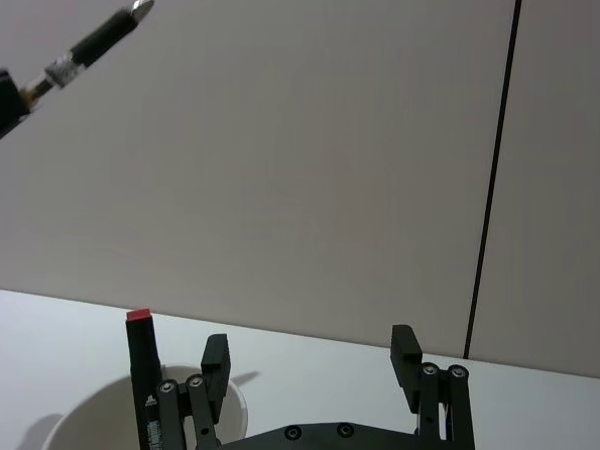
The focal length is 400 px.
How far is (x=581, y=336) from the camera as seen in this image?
0.361 meters

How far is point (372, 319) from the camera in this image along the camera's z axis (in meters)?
0.415

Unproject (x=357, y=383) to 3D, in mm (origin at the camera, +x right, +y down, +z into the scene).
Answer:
(53, 146, 364)

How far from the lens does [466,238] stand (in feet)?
1.159

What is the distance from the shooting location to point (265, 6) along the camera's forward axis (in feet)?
1.049

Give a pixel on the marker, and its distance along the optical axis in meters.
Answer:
(143, 384), 0.198 meters

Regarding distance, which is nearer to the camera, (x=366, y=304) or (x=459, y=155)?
(x=459, y=155)

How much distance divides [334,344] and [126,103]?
32.0cm

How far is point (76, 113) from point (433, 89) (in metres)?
0.353

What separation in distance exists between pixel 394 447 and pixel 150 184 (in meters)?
0.386

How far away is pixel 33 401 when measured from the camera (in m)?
0.365

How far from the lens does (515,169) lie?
0.318m

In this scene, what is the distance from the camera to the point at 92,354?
41.6 cm

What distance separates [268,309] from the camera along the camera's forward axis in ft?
1.464

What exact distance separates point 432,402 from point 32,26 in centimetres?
47.0

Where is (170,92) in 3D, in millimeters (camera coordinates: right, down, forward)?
(-122, -125, 374)

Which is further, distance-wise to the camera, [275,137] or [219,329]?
[219,329]

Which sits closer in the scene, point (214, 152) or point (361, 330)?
point (214, 152)
